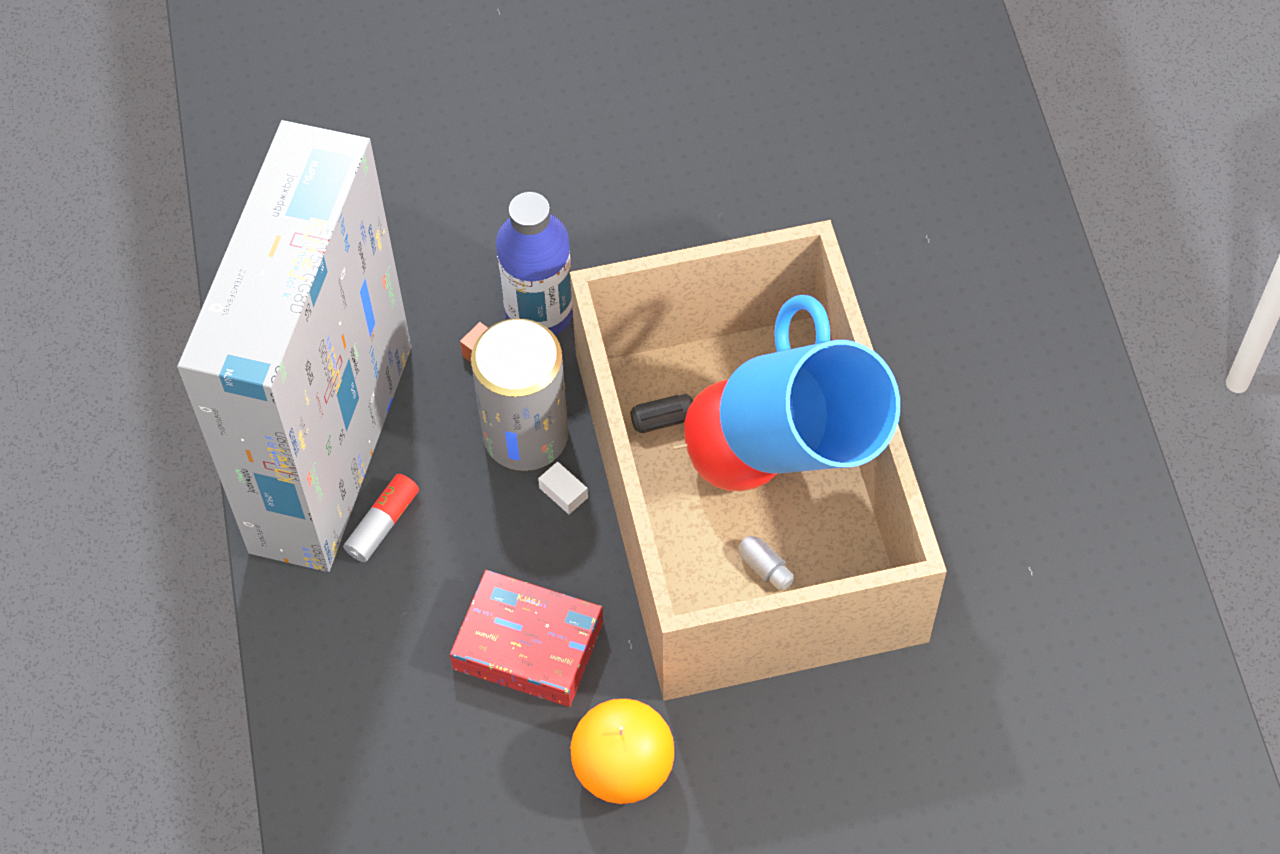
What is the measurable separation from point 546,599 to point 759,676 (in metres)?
0.16

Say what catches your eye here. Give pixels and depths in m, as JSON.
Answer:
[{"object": "screwdriver", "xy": [660, 413], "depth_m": 1.695}]

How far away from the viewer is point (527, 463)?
66.34 inches

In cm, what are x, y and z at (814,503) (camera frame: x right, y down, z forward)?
(13.2, 5.8, 167.9)

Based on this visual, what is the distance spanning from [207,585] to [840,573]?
1189 mm

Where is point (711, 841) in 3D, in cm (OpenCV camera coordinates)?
(5.0, 29.1, 155.4)

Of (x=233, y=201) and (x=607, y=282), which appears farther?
(x=233, y=201)

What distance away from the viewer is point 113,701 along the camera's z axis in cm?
256.3

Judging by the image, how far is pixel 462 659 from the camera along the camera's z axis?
159.5 cm

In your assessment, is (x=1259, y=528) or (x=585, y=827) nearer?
(x=585, y=827)

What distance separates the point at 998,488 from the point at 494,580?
0.39m

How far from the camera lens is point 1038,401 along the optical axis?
172.3 centimetres

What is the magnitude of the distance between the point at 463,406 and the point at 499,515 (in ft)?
0.33

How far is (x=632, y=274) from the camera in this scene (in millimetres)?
1647

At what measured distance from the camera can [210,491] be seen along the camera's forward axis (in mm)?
2695

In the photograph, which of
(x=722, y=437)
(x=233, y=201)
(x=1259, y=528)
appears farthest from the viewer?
(x=1259, y=528)

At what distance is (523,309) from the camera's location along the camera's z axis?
67.81 inches

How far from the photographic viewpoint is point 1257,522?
104.53 inches
